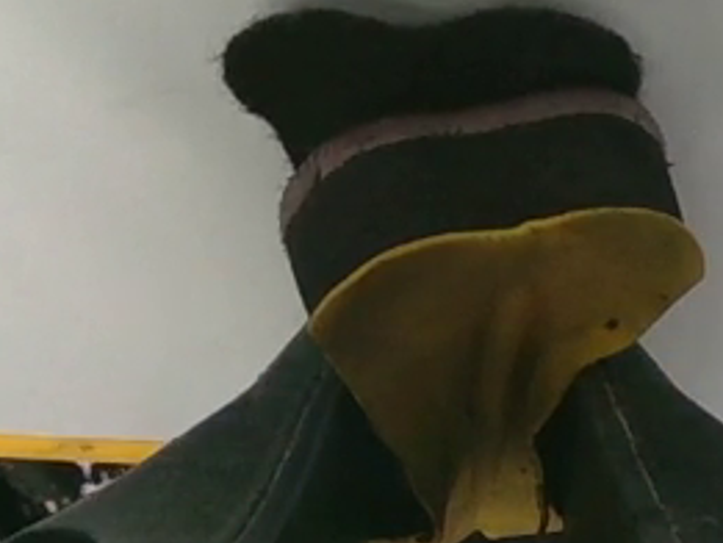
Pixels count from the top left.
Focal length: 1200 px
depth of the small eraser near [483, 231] approx. 10.7 centimeters
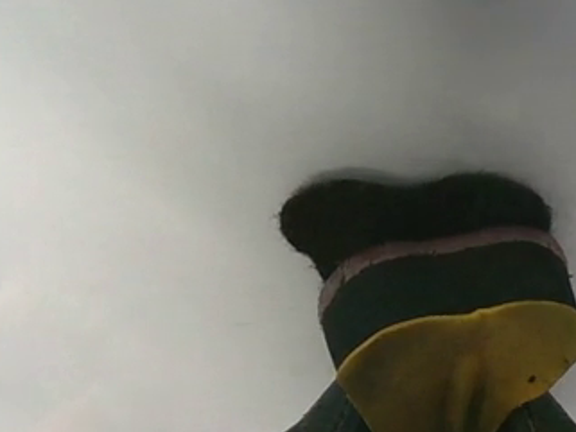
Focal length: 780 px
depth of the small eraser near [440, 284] approx. 11.9 centimeters
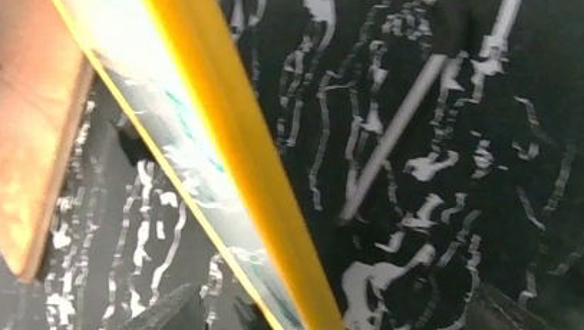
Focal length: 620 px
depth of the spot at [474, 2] approx. 23.7 centimeters
